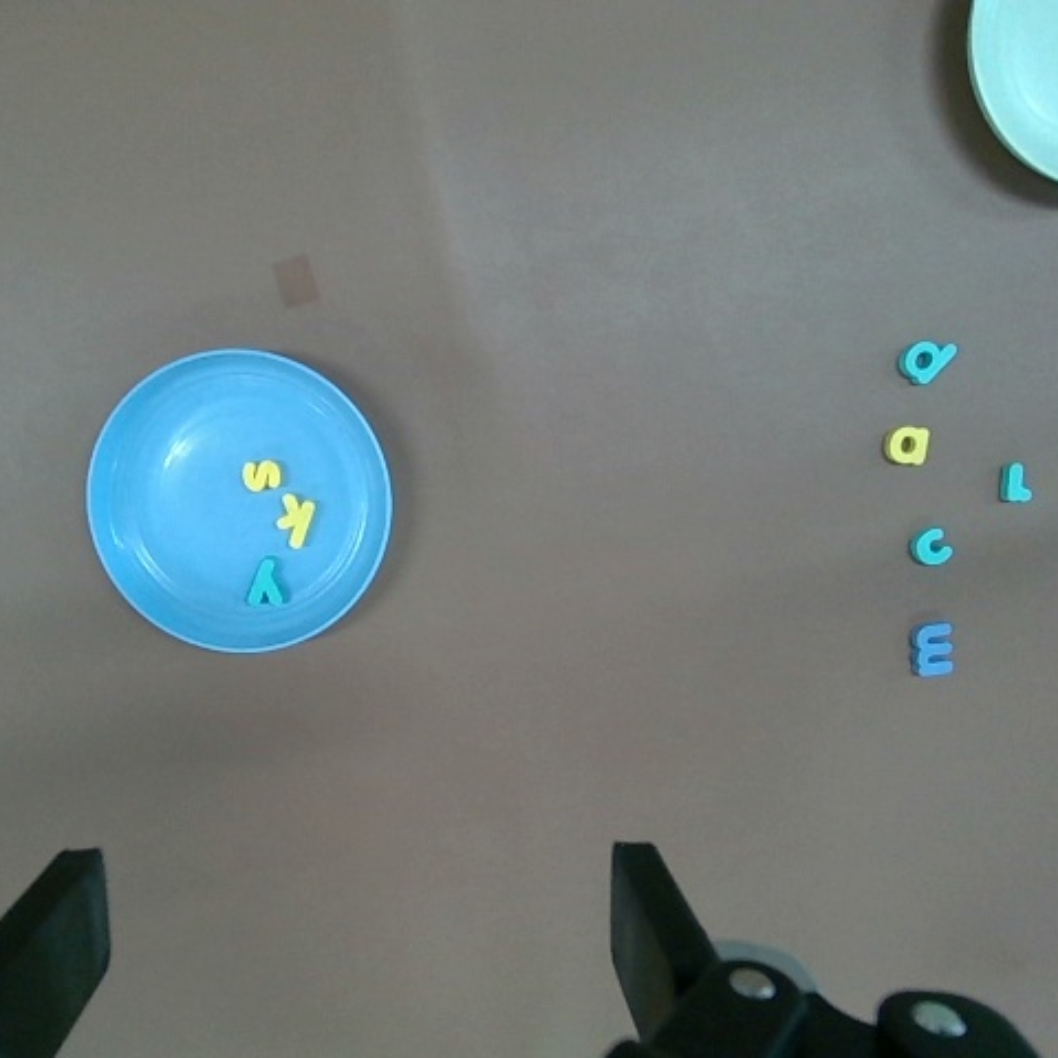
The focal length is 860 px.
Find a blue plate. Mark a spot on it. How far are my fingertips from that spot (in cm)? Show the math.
Where the fingertips would meet: pixel (363, 861), depth ≈ 16.4 cm
Blue plate: pixel (186, 501), depth ≈ 57.2 cm
Ahead = object depth - fingertip depth = 57.2 - 16.4 = 40.8 cm
Right of the fingertips ≈ -14.4 cm
Down from the fingertips ≈ -8.7 cm
Total distance = √(ahead² + right² + down²) = √(40.8² + (-14.4)² + (-8.7)²) = 44.1 cm
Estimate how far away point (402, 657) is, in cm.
59.4
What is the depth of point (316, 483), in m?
0.569
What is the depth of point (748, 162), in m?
0.542
